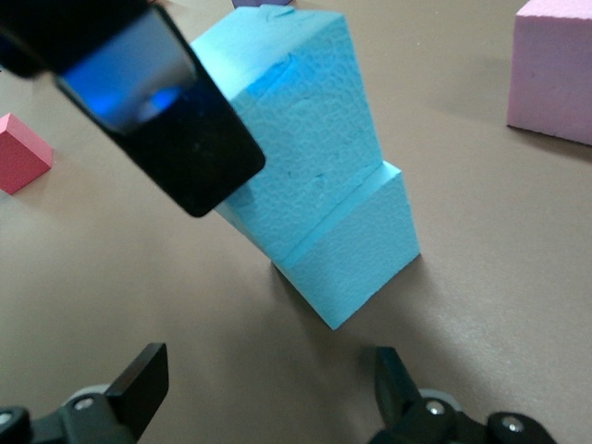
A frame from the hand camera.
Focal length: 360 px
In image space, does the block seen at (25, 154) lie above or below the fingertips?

Above.

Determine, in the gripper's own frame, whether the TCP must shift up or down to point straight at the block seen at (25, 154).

Up.

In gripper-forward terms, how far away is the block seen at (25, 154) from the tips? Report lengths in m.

Approx. 0.265 m.

